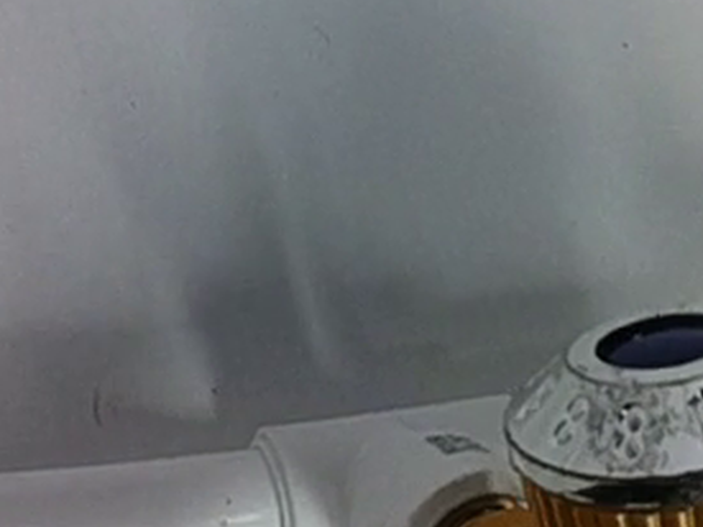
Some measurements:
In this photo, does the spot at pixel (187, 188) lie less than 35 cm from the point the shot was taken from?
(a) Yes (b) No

a

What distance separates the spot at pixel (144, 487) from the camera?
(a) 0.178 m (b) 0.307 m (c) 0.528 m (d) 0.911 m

a

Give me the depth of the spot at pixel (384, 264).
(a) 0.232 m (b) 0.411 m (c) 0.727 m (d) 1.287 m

a

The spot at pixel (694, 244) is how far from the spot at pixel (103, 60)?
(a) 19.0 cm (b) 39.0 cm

a

